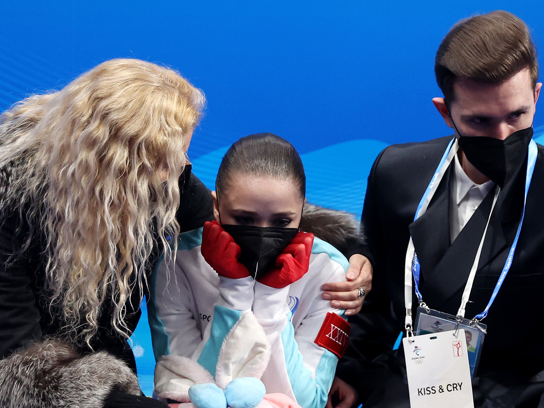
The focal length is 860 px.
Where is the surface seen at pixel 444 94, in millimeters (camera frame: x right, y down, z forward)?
(493, -312, 2426)

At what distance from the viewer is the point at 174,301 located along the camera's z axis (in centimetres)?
237

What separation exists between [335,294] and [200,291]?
373 millimetres

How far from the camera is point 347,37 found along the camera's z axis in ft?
12.7

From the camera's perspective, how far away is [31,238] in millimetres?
2224

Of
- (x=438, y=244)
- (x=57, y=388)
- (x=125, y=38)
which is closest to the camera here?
(x=57, y=388)

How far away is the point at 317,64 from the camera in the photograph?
3.90 metres

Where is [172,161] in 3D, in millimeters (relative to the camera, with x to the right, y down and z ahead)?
(-250, -109, 2165)

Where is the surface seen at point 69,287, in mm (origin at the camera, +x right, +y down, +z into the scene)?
(-513, 210, 2192)

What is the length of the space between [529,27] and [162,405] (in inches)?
96.9

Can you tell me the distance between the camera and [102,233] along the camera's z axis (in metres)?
2.15

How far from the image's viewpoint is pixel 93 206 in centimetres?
213

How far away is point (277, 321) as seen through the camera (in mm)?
2318

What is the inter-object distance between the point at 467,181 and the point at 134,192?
0.97m

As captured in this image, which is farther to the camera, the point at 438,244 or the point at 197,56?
the point at 197,56

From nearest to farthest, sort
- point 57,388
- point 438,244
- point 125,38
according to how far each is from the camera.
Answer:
point 57,388 < point 438,244 < point 125,38

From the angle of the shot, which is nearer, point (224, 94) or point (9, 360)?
point (9, 360)

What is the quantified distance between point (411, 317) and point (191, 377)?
24.5 inches

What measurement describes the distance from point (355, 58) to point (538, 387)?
6.39 feet

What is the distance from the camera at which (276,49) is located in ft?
12.8

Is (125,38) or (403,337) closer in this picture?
(403,337)

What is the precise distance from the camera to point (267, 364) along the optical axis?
2.29m

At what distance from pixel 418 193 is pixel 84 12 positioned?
2.03 meters
